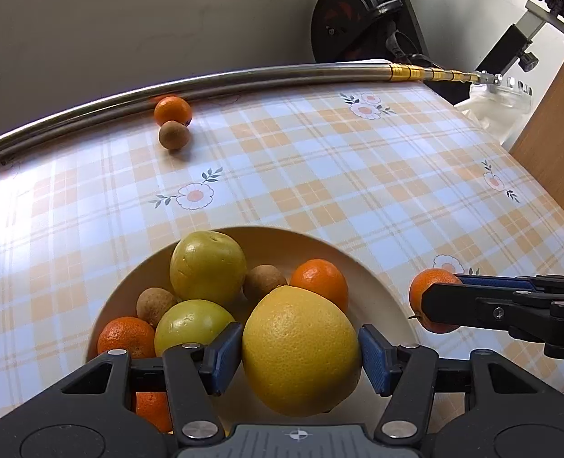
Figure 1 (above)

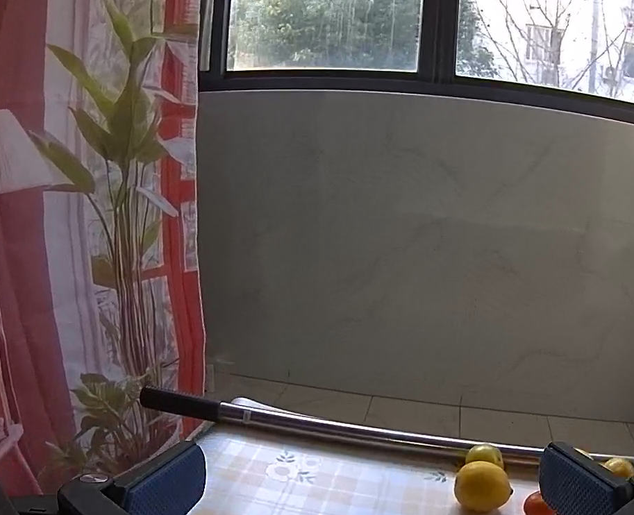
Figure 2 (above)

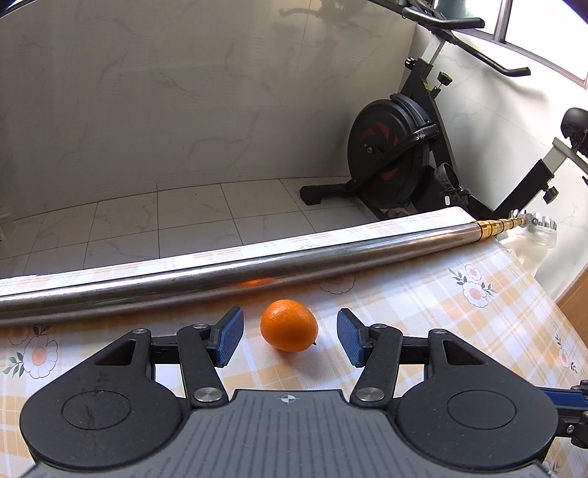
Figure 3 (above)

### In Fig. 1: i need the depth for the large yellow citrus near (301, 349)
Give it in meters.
around 0.123m

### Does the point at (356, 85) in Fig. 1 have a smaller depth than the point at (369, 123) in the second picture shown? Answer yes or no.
yes

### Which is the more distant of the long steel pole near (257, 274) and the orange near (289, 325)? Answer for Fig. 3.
the long steel pole

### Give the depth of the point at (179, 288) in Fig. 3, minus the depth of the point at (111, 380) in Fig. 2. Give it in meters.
-0.702m

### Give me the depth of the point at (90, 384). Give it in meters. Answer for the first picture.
around 0.074m

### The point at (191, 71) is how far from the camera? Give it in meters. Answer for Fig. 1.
around 1.296m

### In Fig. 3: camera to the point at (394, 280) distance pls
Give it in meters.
around 0.255m

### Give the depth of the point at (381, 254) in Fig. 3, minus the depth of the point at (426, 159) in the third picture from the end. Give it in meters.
-0.087m

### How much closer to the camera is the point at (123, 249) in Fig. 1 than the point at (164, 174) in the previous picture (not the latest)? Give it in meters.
0.731m

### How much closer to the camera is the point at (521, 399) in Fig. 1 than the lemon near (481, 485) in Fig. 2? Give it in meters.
0.432m

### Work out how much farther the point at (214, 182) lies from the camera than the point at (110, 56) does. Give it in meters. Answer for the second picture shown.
around 0.885m

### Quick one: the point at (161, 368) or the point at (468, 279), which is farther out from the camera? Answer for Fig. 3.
the point at (468, 279)

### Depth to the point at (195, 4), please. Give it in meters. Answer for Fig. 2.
around 0.954m

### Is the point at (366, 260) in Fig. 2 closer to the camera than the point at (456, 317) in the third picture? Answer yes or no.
no

